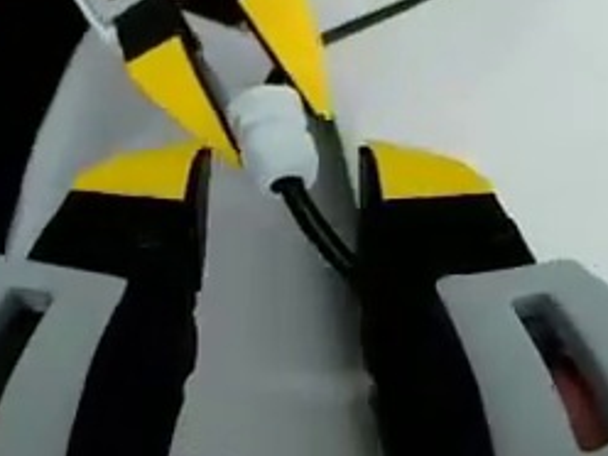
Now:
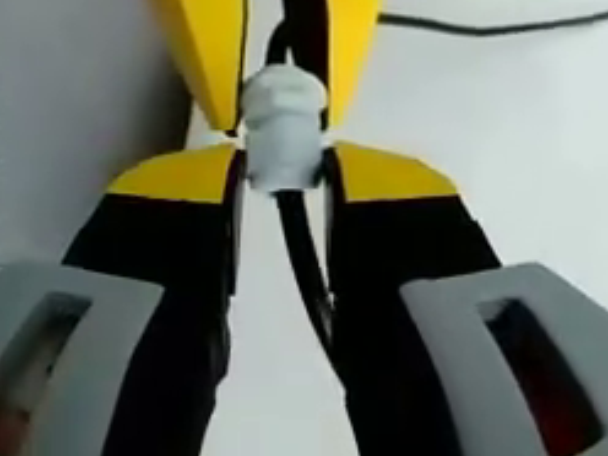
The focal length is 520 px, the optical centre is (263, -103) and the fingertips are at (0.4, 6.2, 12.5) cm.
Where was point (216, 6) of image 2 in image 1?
[176, 82]
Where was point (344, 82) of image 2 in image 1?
[307, 76]
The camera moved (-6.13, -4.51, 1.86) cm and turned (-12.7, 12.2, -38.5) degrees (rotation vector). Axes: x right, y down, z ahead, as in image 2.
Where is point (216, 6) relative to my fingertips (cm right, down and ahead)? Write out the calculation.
Match in image 1: (176, 82)
Lens distortion: small
With the camera's turn undone = (176, 82) rotated by (12.7, -12.2, 38.5) degrees = (4, -156)
Disparity in x = 4 - 216 = -212 px
Pixels from centre = 4 - 263 = -259 px
Depth = (focal length * move right - pixels from centre * move ahead) / disparity = (520 * (-6.13) - (-259) * 1.86) / (-212) = (-3187.6 - (-481.74)) / (-212) = -2705.86 / (-212) = 12.8 cm
Right of the camera = (x - centre x) * depth / focal length = (216 - 263) * 12.8 / 520 = -1.2 cm
Down from the camera = (y - centre y) * depth / focal length = (6 - (-103)) * 12.8 / 520 = 2.7 cm
From the fingertips = (right, down, depth) - fingertips = (-1.2, 2.7, 12.8) - (0.4, 6.2, 12.5) = (-1.6, -3.5, 0.3) cm
If I closed now, would that point be between the fingertips? no
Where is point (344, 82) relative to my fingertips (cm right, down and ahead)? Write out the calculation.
Match in image 1: (307, 76)
Lens distortion: small
With the camera's turn undone = (307, 76) rotated by (12.7, -12.2, 38.5) degrees = (122, -82)
Disparity in x = 122 - 344 = -222 px
Pixels from centre = 122 - 263 = -141 px
Depth = (focal length * move right - pixels from centre * move ahead) / disparity = (520 * (-6.13) - (-141) * 1.86) / (-222) = (-3187.6 - (-262.26)) / (-222) = -2925.34 / (-222) = 13.2 cm
Right of the camera ≈ 2.2 cm
Down from the camera ≈ 5.0 cm
From the fingertips = (right, down, depth) - fingertips = (2.2, 5.0, 13.2) - (0.4, 6.2, 12.5) = (1.8, -1.2, 0.7) cm
If I closed now, would that point be between the fingertips? maybe
